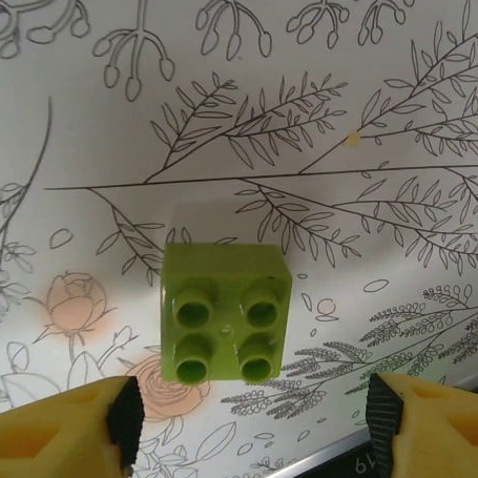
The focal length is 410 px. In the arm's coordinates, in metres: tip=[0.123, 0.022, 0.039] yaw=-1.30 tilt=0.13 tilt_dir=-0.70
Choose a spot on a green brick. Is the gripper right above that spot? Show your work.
Green brick: at (225, 292)
Where the gripper would land: (251, 365)
Offset right in the picture ≈ -0.006 m
Offset up in the picture ≈ 0.019 m
Picture right, in the arm's axes = (cos(yaw), sin(yaw)) = (cos(-1.30), sin(-1.30)) = (0.267, -0.964)
Picture up, in the arm's axes = (-sin(yaw), cos(yaw)) = (0.964, 0.267)
Move = offset right · picture right + offset up · picture up = -0.006 · (0.267, -0.964) + 0.019 · (0.964, 0.267) = (0.017, 0.011) m
Goal = tip + move = (0.123, 0.022) + (0.017, 0.011) = (0.140, 0.033) m
Distance to move = √(0.017² + 0.011²) = 0.02025 m
Lined up (within 0.02 m)? 0.02025 ≥ 0.02, so no
